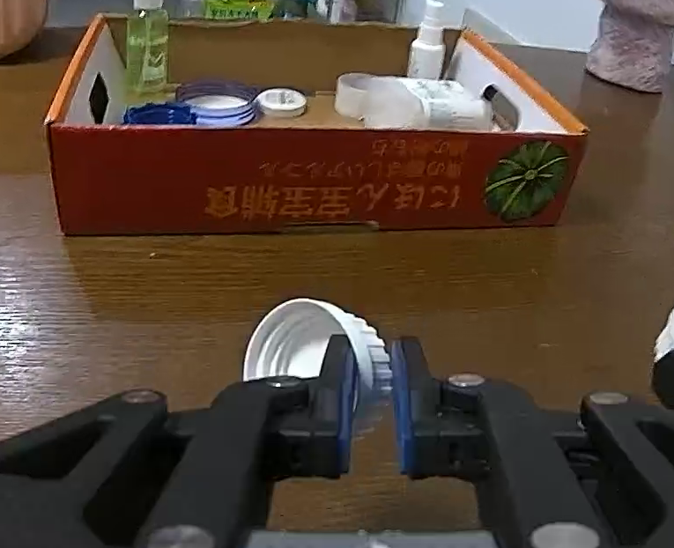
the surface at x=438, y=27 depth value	524 mm.
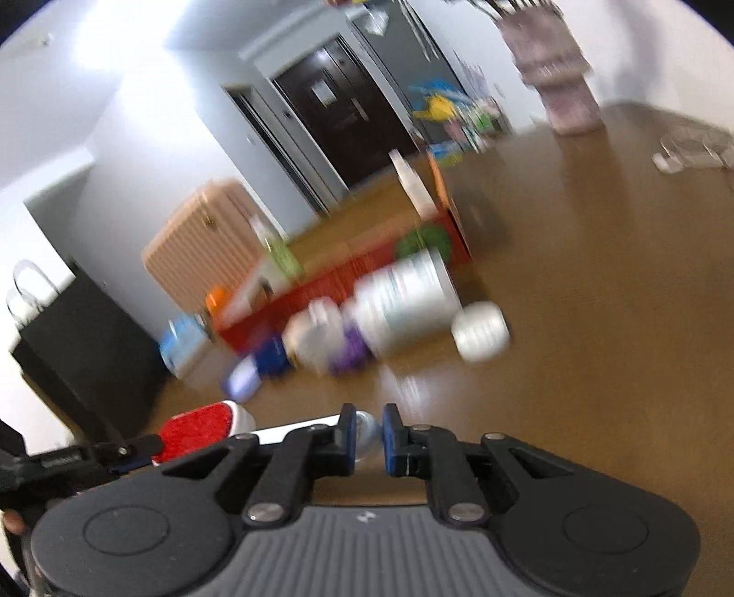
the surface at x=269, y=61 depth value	3451 mm.
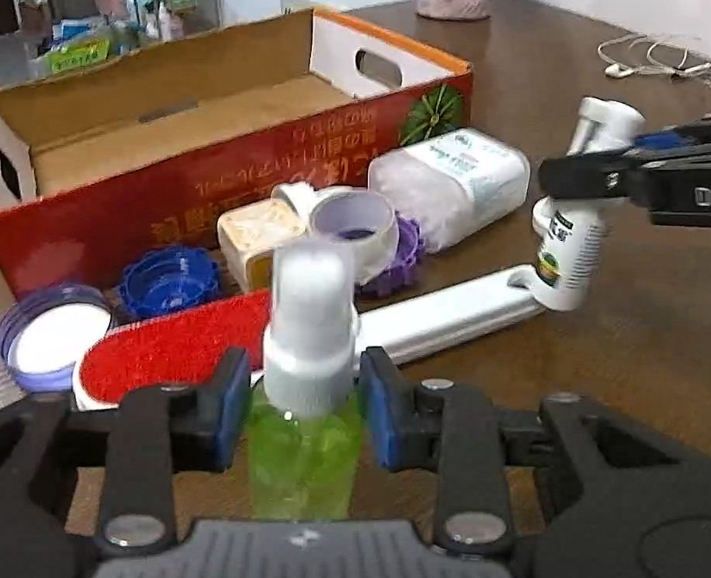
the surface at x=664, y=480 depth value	69 mm.
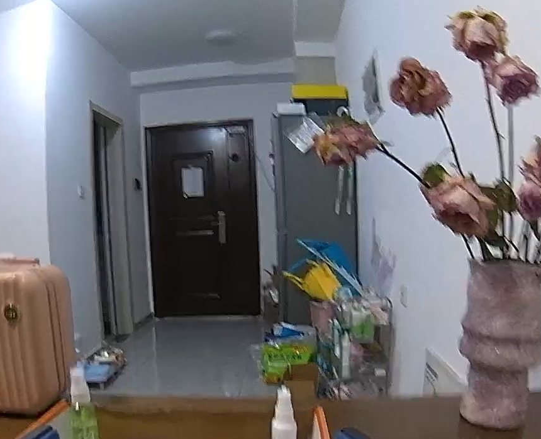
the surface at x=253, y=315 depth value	4918 mm.
